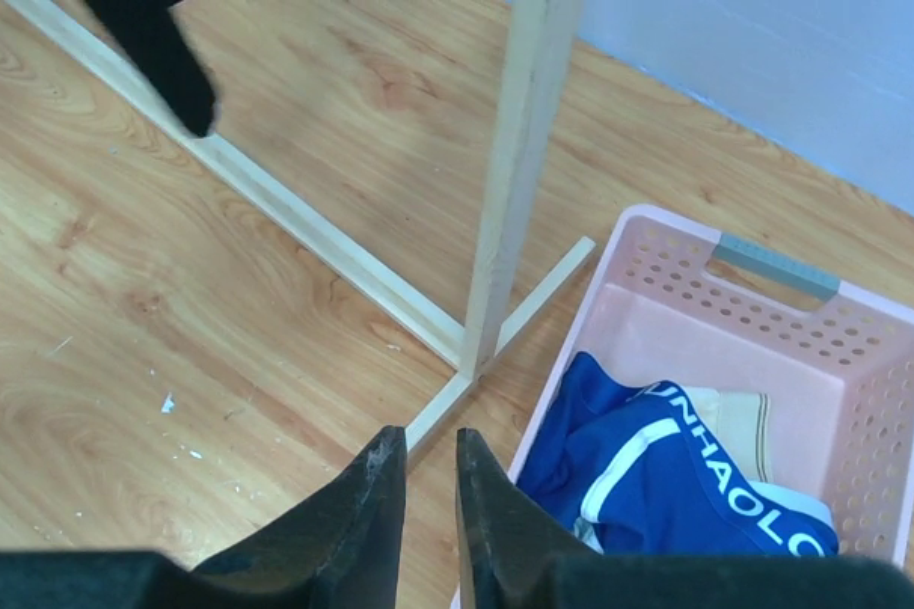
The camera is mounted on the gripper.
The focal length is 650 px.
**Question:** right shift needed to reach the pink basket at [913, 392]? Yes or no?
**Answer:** Yes

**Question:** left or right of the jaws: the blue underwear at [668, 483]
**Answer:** Right

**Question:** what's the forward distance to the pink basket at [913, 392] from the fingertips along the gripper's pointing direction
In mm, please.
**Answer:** 154 mm

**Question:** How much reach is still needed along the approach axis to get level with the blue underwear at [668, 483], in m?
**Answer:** 0.094 m

